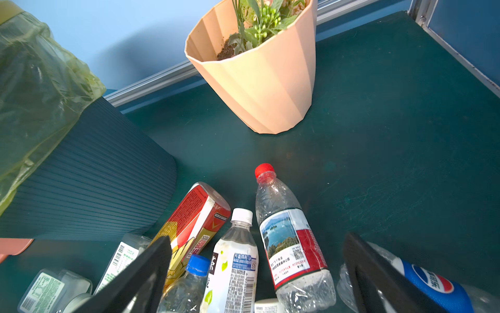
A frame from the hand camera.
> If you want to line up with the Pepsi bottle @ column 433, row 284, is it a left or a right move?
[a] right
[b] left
[a] right
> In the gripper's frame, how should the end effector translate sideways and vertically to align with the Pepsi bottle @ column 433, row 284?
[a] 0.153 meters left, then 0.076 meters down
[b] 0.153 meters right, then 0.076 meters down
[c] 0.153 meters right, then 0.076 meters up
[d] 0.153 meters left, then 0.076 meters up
[b] 0.153 meters right, then 0.076 meters down
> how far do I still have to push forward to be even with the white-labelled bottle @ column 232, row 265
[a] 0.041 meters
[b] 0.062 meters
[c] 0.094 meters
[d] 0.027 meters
[b] 0.062 meters
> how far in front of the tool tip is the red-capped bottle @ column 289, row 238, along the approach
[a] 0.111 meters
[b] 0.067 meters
[b] 0.067 meters
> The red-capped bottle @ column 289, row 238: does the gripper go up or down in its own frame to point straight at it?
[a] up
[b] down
[b] down
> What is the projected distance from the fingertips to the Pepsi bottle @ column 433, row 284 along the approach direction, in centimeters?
1.9 centimeters.
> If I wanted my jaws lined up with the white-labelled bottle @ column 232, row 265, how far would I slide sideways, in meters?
0.020 meters left.
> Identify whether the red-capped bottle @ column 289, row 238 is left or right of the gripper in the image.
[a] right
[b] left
[a] right
